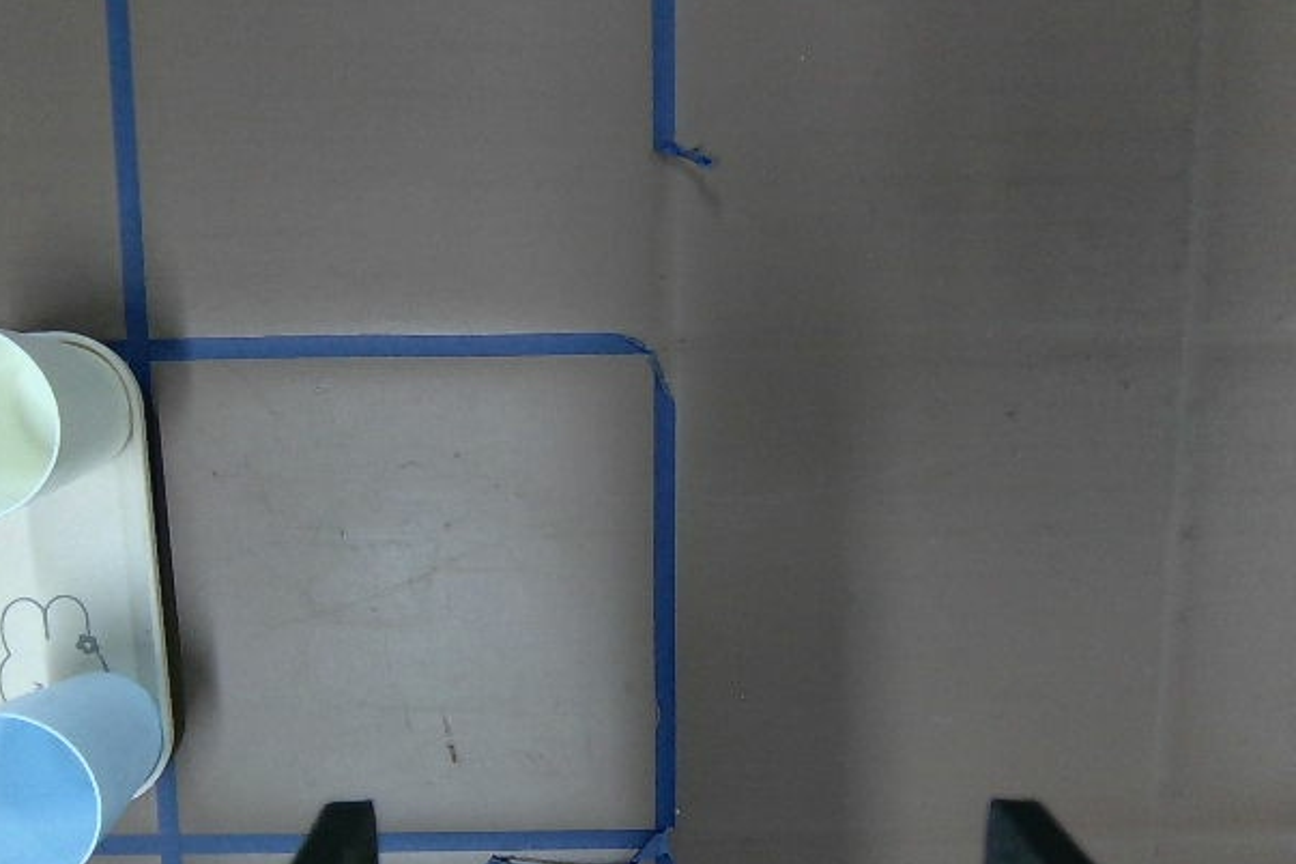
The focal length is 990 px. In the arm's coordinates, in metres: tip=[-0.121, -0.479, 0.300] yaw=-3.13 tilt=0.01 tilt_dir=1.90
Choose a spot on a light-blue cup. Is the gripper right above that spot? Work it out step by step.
Light-blue cup: at (33, 779)
Going straight down, the gripper lands at: (640, 513)
Offset right in the image ≈ -0.280 m
Offset up in the image ≈ -0.119 m
Image right, in the arm's axes = (cos(yaw), sin(yaw)) = (cos(-3.13), sin(-3.13)) = (-1.000, -0.012)
Image up, in the arm's axes = (-sin(yaw), cos(yaw)) = (0.012, -1.000)
Move = offset right · image right + offset up · image up = -0.280 · (-1.000, -0.012) + (-0.119) · (0.012, -1.000) = (0.279, 0.122) m
Goal = tip + move = (-0.121, -0.479) + (0.279, 0.122) = (0.158, -0.357) m
Distance to move = √(0.279² + 0.122²) = 0.305 m
Lined up (within 0.02 m)? 0.305 ≥ 0.02, so no
